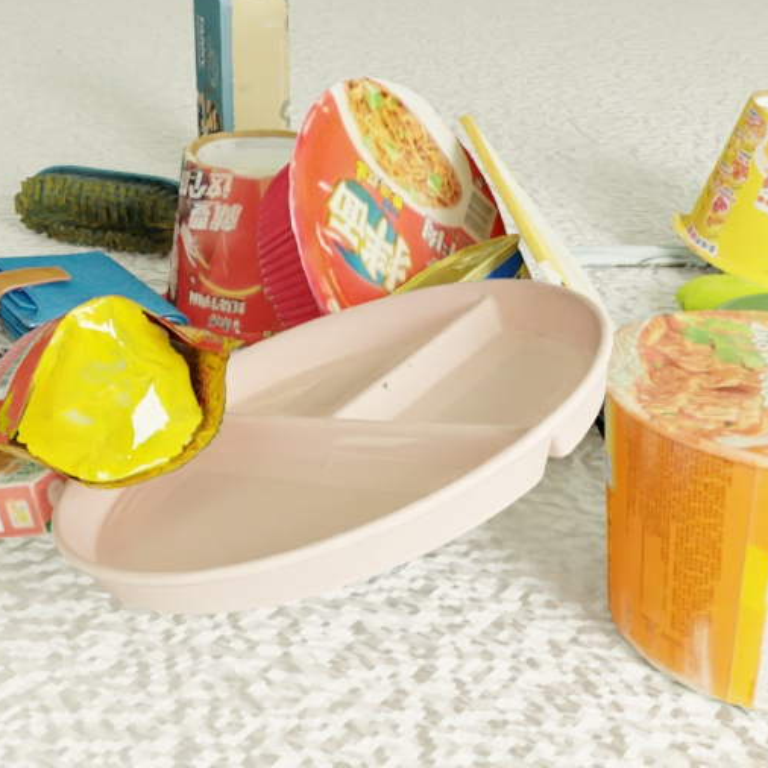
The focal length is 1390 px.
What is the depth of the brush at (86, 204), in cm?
102.4
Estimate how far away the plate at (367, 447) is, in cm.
54.7
